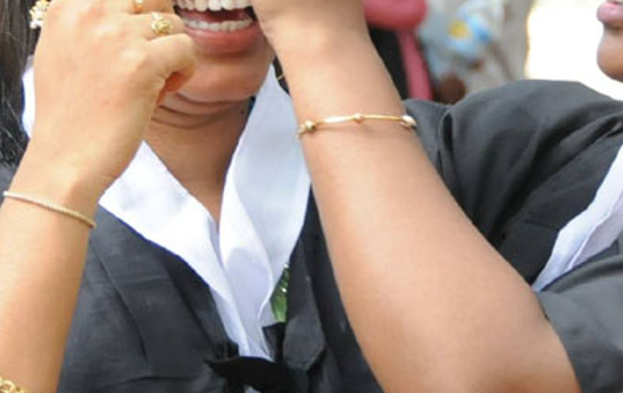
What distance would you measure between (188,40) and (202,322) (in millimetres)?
388

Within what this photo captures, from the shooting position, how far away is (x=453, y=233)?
1825mm

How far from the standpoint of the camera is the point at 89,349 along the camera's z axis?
1.98m

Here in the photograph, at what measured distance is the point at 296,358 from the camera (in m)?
2.08

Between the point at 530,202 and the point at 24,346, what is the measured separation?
0.83m

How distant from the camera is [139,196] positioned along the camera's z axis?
6.91ft

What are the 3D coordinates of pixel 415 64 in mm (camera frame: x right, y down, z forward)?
(351, -445, 5676)

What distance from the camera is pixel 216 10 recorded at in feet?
6.96

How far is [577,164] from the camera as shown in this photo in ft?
7.63

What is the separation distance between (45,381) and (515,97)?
93cm

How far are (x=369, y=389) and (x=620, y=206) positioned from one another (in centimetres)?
40

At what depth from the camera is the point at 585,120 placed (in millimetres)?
2405

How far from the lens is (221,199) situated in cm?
226

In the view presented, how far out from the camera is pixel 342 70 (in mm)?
1896

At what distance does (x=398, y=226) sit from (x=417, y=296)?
84mm

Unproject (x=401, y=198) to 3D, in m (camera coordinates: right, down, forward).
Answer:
(0.10, 0.00, 1.83)

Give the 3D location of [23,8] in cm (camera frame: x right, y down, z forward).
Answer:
(-40, -26, 236)

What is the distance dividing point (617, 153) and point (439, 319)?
0.62 metres
